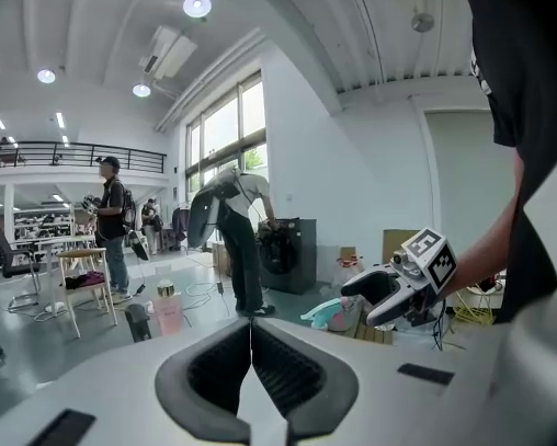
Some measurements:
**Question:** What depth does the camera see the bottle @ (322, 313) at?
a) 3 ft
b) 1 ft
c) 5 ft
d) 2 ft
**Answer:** b)

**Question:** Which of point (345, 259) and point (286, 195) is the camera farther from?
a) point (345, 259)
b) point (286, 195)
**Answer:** b)

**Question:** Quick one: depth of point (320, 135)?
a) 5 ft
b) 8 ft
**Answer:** b)

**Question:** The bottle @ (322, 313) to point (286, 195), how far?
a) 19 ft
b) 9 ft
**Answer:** b)

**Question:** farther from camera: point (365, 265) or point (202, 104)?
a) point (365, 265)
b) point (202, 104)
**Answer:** b)

